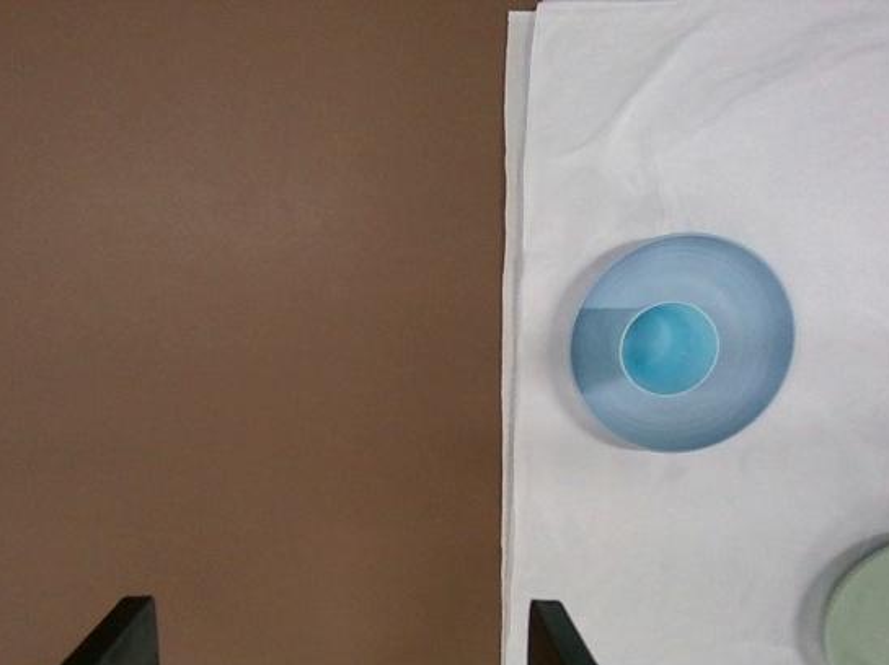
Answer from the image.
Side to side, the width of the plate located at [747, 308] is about 19.5 cm.
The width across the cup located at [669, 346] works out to 8.7 cm.
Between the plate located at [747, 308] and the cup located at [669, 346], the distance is 7.5 cm.
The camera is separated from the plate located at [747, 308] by 56.4 cm.
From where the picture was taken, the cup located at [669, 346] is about 57.5 cm away.
